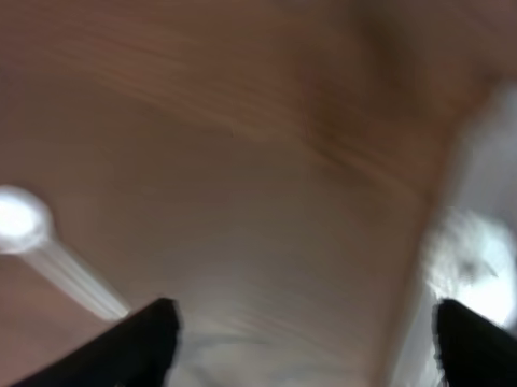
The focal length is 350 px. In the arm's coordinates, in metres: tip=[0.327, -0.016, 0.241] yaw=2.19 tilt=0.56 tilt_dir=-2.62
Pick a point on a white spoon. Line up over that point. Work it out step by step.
White spoon: pixel (4, 221)
Spot straight below the gripper: (285, 253)
Gap right in the picture ≈ -0.272 m
Gap up in the picture ≈ 0.027 m
Picture right, in the arm's axes = (cos(yaw), sin(yaw)) = (cos(2.19), sin(2.19)) = (-0.580, 0.814)
Picture up, in the arm's axes = (-sin(yaw), cos(yaw)) = (-0.814, -0.580)
Move = gap right × picture right + gap up × picture up = -0.272 × (-0.580, 0.814) + 0.027 × (-0.814, -0.580) = (0.136, -0.237) m
New position = tip + move = (0.327, -0.016) + (0.136, -0.237) = (0.463, -0.253) m
Distance to move = √(0.136² + (-0.237)²) = 0.273 m
Already lined up (within 0.02 m)? 0.273 ≥ 0.02, so no
